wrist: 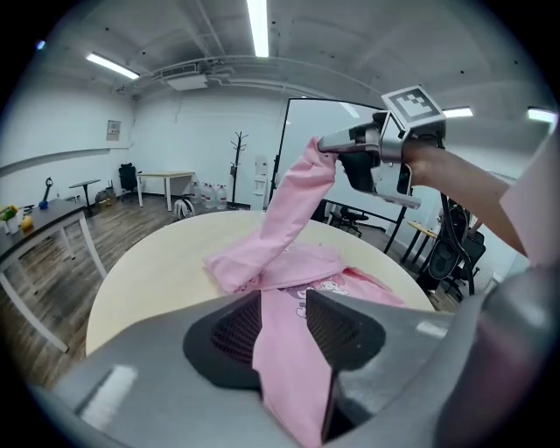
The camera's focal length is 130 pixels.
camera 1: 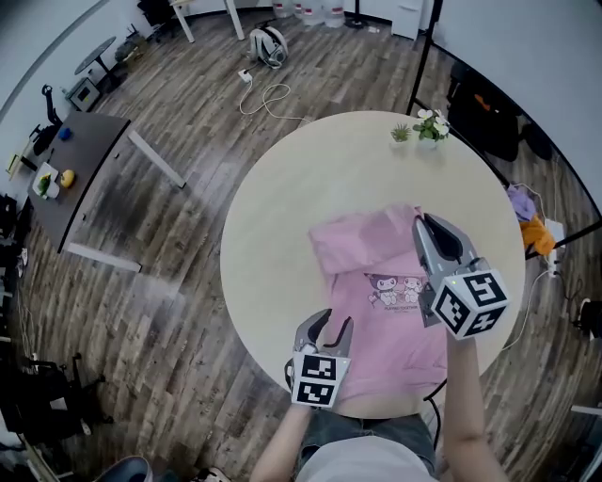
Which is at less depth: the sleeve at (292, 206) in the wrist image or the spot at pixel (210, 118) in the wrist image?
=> Looks like the sleeve at (292, 206) in the wrist image.
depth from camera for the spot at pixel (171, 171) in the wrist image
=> Approximately 269 cm.
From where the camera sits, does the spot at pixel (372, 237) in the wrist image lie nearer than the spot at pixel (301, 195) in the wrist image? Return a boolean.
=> false
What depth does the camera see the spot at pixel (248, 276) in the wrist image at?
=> Roughly 24 cm.
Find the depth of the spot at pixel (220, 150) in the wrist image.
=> The depth is 264 cm.
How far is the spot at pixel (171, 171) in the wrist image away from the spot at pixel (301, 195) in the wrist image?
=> About 402 cm apart.
